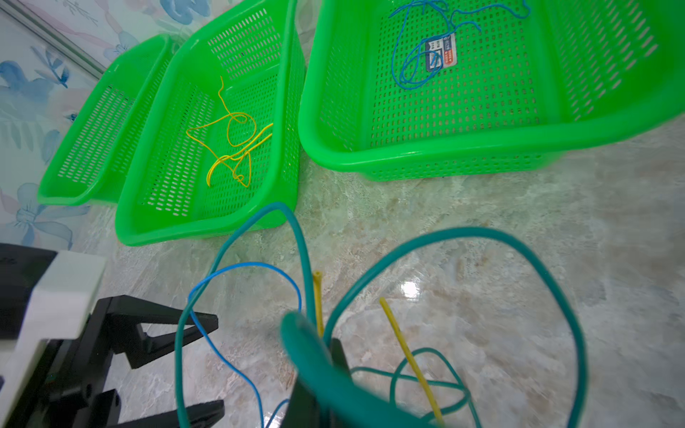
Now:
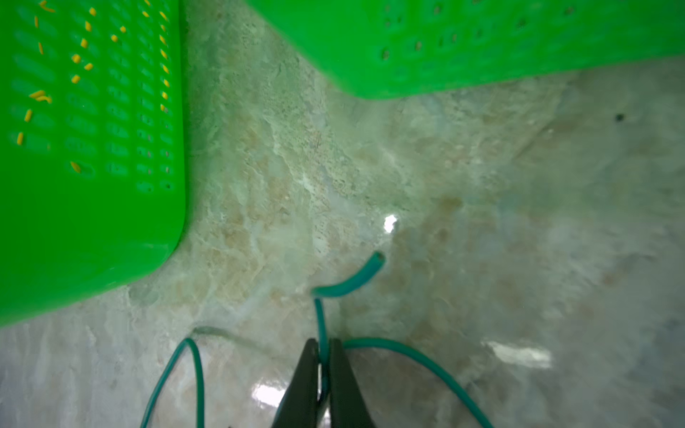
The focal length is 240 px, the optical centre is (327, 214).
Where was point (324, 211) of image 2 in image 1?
[352, 203]
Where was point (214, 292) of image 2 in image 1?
[304, 234]
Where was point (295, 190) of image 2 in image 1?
[342, 196]
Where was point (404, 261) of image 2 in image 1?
[379, 219]
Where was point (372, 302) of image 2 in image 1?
[367, 233]
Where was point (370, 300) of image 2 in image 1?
[366, 233]
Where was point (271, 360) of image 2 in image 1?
[326, 257]
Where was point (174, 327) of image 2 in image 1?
[283, 250]
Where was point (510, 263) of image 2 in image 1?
[412, 218]
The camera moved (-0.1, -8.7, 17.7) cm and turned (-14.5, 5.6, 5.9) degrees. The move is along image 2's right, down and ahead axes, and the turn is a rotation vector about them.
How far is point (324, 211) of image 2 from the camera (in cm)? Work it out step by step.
In image 1: (352, 203)
Lens distortion: small
Corrected for the turn = (352, 203) rotated by (14.5, -5.6, -5.9) degrees = (324, 139)
Parallax in y = 139 - 211 = -72 px
Pixels from centre = 139 - 214 = -75 px
Depth = (focal length * move down - pixels from centre * move ahead) / parallax = (240 * (-8.7) - (-75) * 17.7) / (-72) = (-2088 - (-1327.5)) / (-72) = -760.5 / (-72) = 10.6 cm
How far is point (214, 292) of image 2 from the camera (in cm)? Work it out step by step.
In image 1: (304, 234)
Lens distortion: small
Corrected for the turn = (304, 234) rotated by (14.5, -5.6, -5.9) degrees = (279, 176)
Parallax in y = 176 - 292 = -116 px
Pixels from centre = 176 - 214 = -38 px
Depth = (focal length * move down - pixels from centre * move ahead) / parallax = (240 * (-8.7) - (-38) * 17.7) / (-116) = (-2088 - (-672.6)) / (-116) = -1415.4 / (-116) = 12.2 cm
